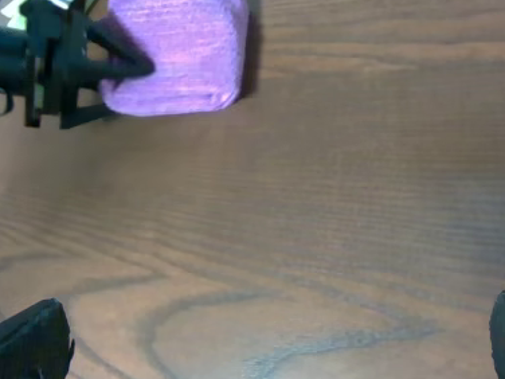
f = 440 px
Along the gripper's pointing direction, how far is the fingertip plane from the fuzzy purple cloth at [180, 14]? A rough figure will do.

0.32 meters.

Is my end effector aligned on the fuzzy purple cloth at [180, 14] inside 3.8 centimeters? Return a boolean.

False

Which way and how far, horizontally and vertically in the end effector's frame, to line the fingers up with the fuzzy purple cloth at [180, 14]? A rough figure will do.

Left 0.08 meters, up 0.04 meters.

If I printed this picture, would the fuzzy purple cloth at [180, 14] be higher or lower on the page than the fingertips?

Higher.

